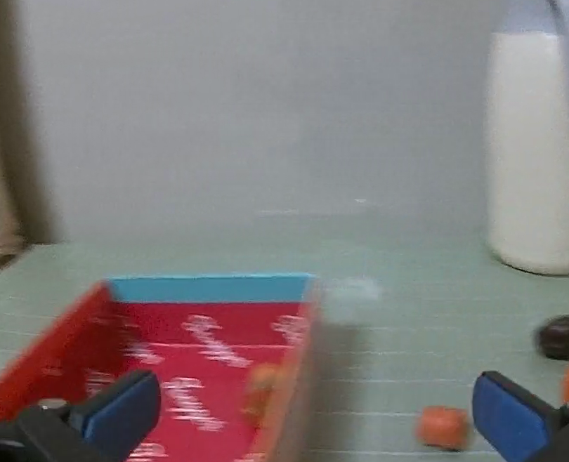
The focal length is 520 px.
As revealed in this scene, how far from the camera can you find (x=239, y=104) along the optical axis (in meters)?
0.595

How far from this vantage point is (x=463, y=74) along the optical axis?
51.5cm

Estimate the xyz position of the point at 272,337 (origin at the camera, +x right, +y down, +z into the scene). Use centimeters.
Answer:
(-0.9, 7.5, 36.5)

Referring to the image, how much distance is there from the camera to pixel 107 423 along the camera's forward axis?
10.3cm

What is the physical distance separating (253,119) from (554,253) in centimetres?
35.8

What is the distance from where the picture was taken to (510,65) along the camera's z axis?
384mm

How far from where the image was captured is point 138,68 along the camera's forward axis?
61.4 centimetres

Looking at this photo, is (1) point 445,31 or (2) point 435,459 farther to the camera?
(1) point 445,31

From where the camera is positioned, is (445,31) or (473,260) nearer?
(473,260)

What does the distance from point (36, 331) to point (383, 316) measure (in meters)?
0.308

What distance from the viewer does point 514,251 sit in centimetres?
43.0

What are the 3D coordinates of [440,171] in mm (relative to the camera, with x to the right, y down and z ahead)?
(169, -66, 555)

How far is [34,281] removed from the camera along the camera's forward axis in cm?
55.9

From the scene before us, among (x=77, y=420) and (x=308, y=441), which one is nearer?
(x=77, y=420)

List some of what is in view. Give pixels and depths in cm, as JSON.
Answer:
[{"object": "white thermos jug", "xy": [551, 128], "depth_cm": 36.9}, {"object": "dark fruit", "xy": [565, 336], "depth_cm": 29.2}, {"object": "red-lined box", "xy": [192, 338], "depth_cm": 38.0}]

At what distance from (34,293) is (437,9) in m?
0.526

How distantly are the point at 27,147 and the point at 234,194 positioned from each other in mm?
336

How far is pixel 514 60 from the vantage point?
38.0 cm
